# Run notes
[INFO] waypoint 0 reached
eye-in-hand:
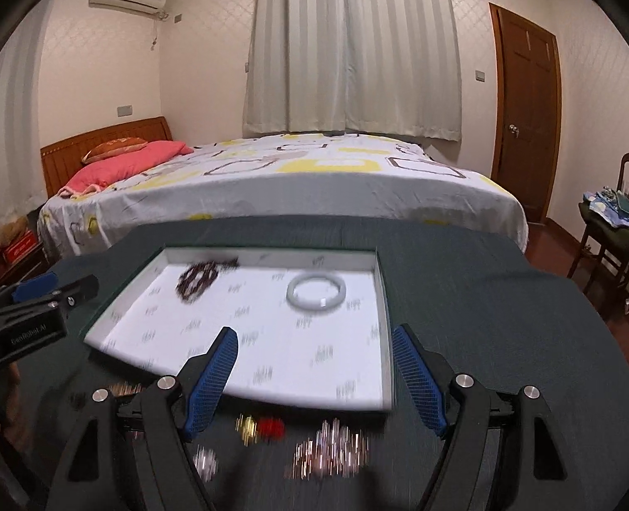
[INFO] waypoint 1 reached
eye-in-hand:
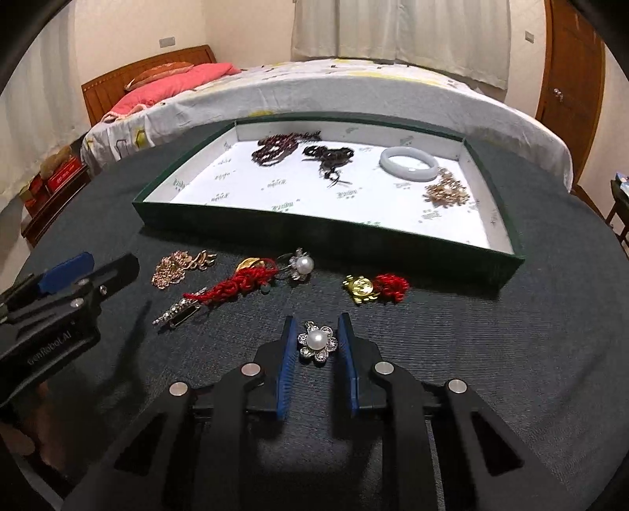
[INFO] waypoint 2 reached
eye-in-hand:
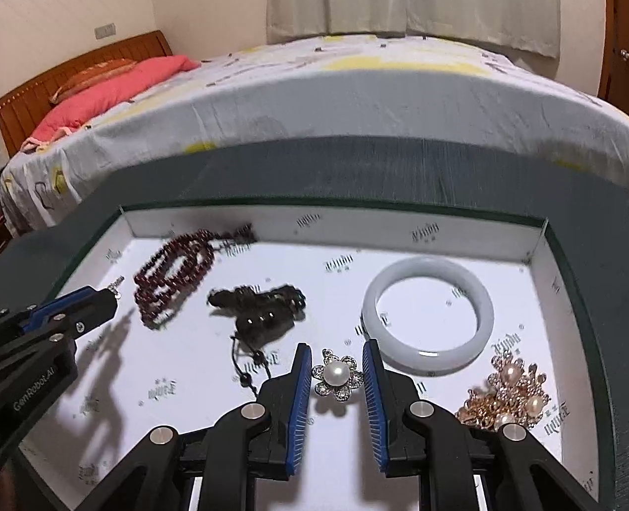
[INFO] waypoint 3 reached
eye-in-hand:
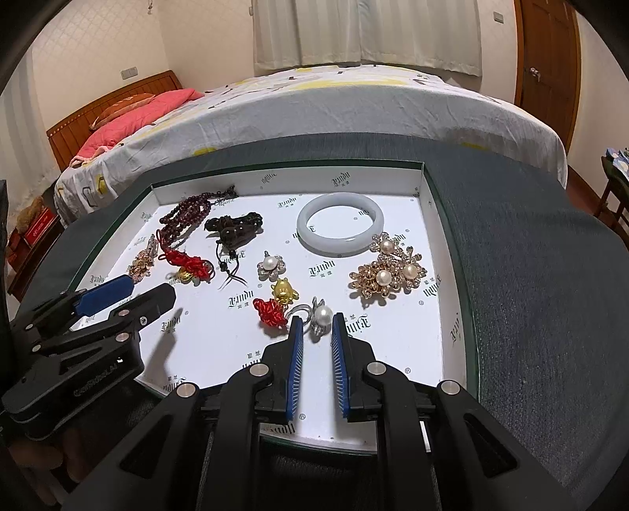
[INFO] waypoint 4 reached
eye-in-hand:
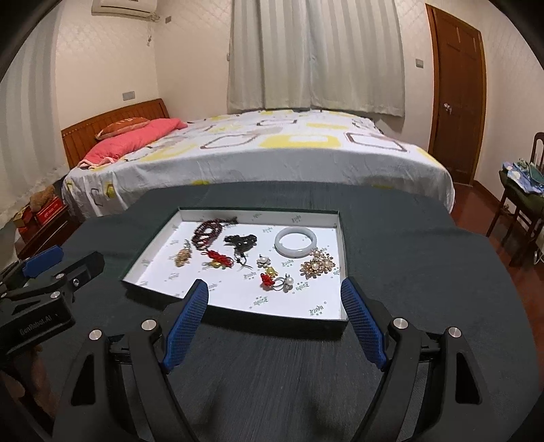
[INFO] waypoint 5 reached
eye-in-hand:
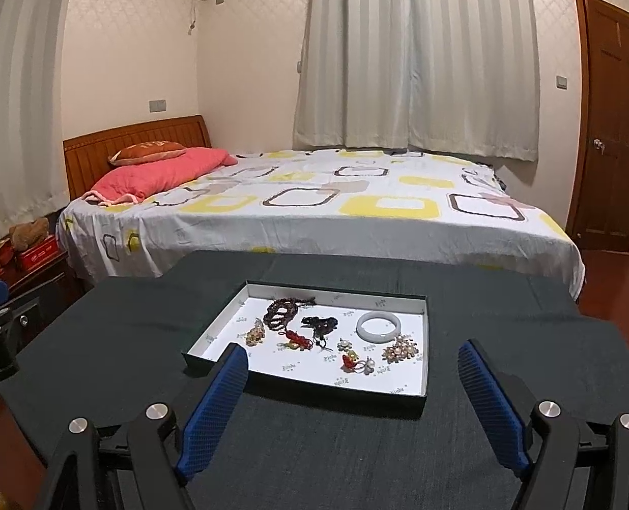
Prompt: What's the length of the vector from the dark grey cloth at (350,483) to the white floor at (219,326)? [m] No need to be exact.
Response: 0.3m

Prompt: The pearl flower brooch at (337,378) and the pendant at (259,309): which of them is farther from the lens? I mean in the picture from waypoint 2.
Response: the pendant

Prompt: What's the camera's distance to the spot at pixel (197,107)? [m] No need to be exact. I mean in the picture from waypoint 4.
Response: 1.8m

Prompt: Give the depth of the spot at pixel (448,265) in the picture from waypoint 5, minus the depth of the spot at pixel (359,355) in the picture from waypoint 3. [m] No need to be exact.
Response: 0.6m

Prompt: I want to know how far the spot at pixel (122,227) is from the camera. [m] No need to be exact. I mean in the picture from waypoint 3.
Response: 0.2m

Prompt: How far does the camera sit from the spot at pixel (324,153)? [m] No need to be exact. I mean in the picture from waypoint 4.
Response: 0.5m

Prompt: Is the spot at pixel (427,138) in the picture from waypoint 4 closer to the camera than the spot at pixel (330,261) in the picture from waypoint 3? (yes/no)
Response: no

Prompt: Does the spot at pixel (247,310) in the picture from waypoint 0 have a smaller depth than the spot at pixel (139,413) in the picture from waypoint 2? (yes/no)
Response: no

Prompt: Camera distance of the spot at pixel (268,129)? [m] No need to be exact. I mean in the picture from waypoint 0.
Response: 1.8m

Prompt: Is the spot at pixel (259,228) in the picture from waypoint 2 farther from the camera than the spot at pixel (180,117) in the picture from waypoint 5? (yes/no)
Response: no

